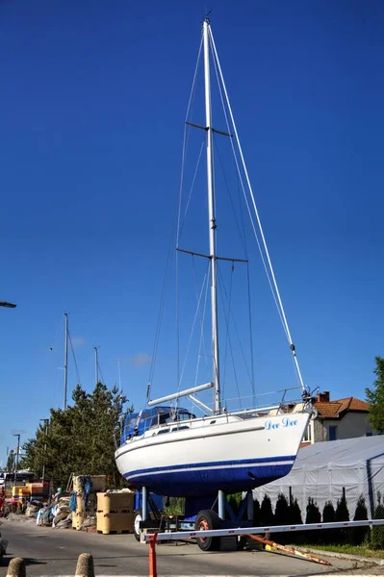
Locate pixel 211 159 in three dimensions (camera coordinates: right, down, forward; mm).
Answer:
(666, -4481, 23250)

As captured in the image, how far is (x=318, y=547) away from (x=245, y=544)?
197 centimetres

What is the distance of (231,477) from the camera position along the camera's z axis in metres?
18.4

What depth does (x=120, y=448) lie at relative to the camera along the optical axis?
24953 millimetres

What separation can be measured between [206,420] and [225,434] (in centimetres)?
120

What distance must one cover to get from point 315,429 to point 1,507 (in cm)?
3559

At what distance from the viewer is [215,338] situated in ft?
69.9

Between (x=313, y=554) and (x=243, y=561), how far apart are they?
2477 millimetres

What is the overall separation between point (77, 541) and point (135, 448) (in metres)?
3.43

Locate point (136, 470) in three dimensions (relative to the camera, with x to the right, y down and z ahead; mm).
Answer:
(-1894, 6190, 22797)

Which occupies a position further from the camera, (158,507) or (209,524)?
(158,507)

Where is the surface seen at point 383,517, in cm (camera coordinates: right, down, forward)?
(547, 655, 1917)

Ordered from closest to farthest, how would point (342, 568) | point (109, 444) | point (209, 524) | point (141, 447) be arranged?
point (342, 568) < point (209, 524) < point (141, 447) < point (109, 444)

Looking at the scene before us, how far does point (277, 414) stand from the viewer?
17.4 meters

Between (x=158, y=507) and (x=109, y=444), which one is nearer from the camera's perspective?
(x=158, y=507)

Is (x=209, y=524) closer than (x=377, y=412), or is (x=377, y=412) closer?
(x=209, y=524)

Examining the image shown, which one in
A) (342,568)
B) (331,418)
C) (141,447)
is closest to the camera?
(342,568)

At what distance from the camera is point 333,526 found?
44.6ft

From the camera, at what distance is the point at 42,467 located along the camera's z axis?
4662cm

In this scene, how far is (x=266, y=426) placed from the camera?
17.5 meters

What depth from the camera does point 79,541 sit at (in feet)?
70.7

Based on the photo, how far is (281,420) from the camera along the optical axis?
680 inches

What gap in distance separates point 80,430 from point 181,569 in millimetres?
29891
